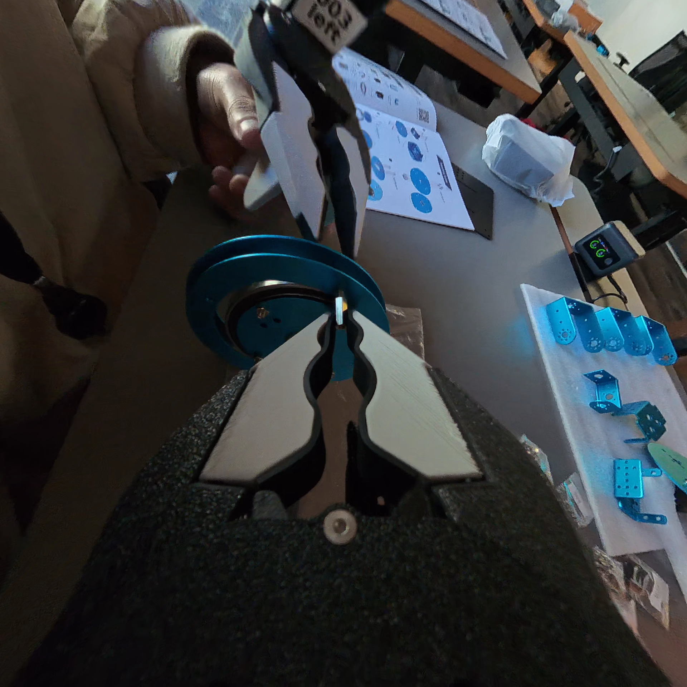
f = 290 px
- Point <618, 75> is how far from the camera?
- Point <618, 75> sits about 1.610 m away.
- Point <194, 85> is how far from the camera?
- Point <194, 85> sits about 0.218 m away.
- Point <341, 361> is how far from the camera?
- Point <341, 361> sits about 0.184 m away.
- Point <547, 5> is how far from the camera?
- Point <547, 5> sits about 1.903 m away.
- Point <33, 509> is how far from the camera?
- Point <33, 509> sits about 0.157 m away.
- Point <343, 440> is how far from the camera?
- Point <343, 440> sits about 0.226 m away.
